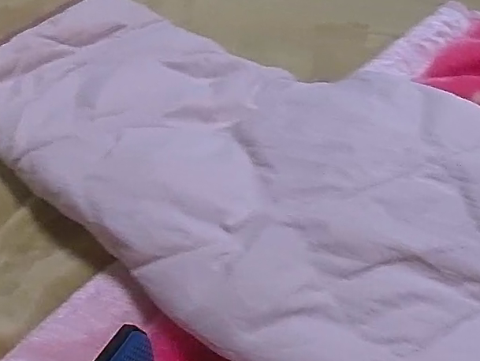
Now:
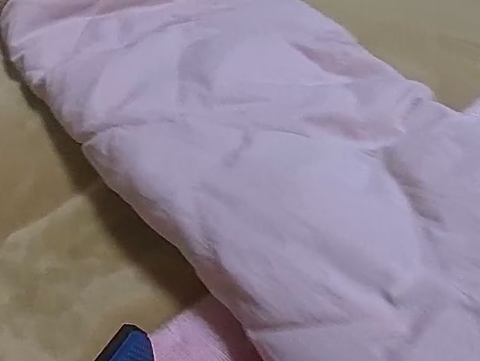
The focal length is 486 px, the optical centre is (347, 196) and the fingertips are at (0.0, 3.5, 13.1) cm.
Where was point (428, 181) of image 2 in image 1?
[261, 139]
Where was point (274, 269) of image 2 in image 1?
[137, 221]
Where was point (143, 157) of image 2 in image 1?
[50, 165]
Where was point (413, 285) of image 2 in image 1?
[247, 216]
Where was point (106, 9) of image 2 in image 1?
[25, 70]
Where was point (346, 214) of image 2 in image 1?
[191, 174]
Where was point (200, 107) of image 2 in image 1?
[88, 123]
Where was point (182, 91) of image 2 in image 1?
[76, 114]
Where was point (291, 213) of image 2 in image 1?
[150, 181]
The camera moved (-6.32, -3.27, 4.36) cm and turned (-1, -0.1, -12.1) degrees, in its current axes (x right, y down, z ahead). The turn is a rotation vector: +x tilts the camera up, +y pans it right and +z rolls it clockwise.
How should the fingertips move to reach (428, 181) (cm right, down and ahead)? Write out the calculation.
Match in image 1: (261, 139)
Lens distortion: small
Without the rotation = (261, 139) rotated by (1, 0.1, 12.1) degrees = (276, 114)
Shift in x = 276 - 428 = -152 px
Pixels from centre = 276 - 347 = -71 px
Depth = (focal length * move right - pixels from centre * move ahead) / shift = (486 * (-6.32) - (-71) * 4.36) / (-152) = (-3071.52 - (-309.56)) / (-152) = -2761.96 / (-152) = 18.2 cm
Right of the camera = (x - centre x) * depth / focal length = (428 - 347) * 18.2 / 486 = 3.0 cm
Down from the camera = (y - centre y) * depth / focal length = (181 - 196) * 18.2 / 486 = -0.6 cm
From the fingertips = (right, down, depth) - fingertips = (3.0, -0.6, 18.2) - (0.0, 3.5, 13.1) = (3.0, -4.1, 5.1) cm
Between the fingers? no
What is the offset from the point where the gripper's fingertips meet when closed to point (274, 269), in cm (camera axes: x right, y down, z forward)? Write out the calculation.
Match in image 1: (137, 221)
Lens distortion: too large to triangulate
Depth ≈ 14.2 cm
Right of the camera = (x - centre x) * depth / focal length = (274 - 347) * 14.2 / 486 = -2.1 cm
Down from the camera = (y - centre y) * depth / focal length = (269 - 196) * 14.2 / 486 = 2.1 cm
From the fingertips = (right, down, depth) - fingertips = (-2.1, 2.1, 14.2) - (0.0, 3.5, 13.1) = (-2.1, -1.4, 1.1) cm
Between the fingers? maybe
